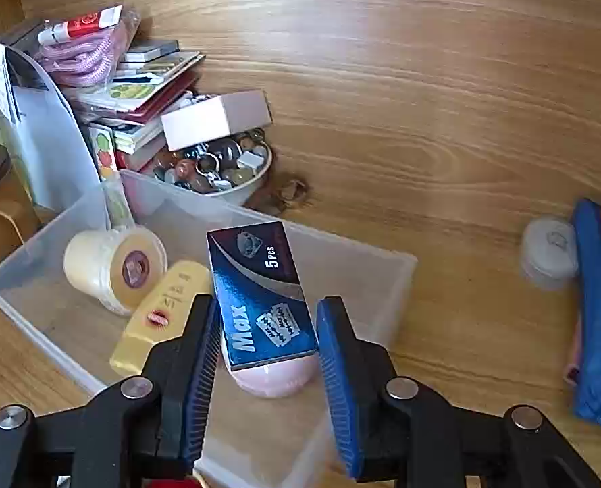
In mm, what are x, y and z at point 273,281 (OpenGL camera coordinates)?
(-9, -13, -141)

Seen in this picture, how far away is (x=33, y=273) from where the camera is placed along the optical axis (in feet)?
0.91

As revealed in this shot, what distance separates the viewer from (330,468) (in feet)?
0.75

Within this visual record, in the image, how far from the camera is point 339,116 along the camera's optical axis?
0.36m

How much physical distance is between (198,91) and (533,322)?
0.38 metres

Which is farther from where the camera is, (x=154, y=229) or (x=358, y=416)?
(x=154, y=229)

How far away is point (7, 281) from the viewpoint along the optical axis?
0.26 meters

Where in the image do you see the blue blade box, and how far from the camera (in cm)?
(265, 293), 13.8 cm

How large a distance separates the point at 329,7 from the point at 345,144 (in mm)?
130

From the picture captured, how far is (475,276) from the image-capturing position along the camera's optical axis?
13.17 inches

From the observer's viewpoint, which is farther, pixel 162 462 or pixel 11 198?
pixel 11 198

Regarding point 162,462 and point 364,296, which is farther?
point 364,296

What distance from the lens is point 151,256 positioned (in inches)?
12.06

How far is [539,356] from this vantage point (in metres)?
0.27

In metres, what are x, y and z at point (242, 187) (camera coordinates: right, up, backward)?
(-0.051, 0.049, -0.358)

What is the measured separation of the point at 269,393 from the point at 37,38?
425 mm

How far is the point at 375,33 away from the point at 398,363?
0.831ft

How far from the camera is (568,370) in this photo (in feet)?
0.82
